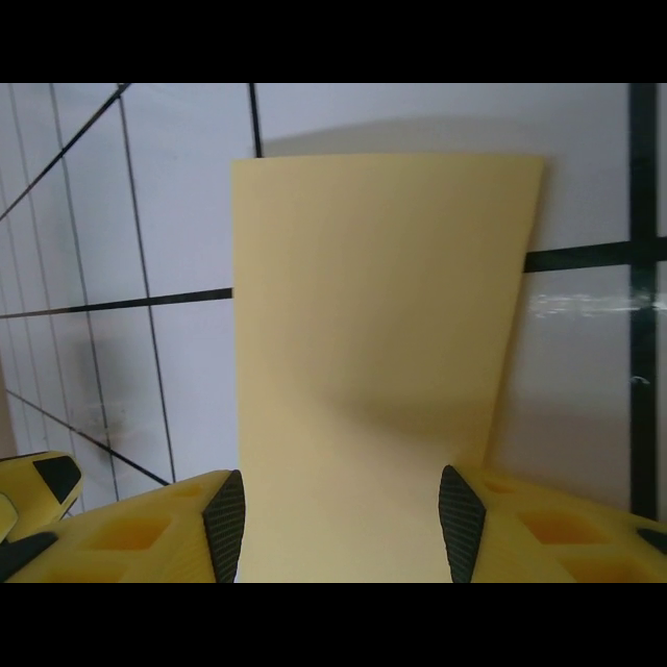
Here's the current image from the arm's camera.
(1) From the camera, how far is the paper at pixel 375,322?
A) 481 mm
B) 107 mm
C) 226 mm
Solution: B
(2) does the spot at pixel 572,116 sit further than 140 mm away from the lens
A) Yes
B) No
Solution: B
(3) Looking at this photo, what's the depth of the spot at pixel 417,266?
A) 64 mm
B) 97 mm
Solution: B
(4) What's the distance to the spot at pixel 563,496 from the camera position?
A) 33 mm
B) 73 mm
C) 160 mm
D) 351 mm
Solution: B
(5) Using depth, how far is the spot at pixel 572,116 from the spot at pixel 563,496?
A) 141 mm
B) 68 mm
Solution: B
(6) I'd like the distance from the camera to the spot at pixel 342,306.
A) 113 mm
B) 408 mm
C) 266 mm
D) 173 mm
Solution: A
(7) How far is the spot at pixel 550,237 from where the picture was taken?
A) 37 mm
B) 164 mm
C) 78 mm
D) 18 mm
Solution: C
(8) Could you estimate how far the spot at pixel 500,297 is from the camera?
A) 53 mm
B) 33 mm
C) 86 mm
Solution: C
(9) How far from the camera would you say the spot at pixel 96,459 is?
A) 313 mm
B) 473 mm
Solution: A
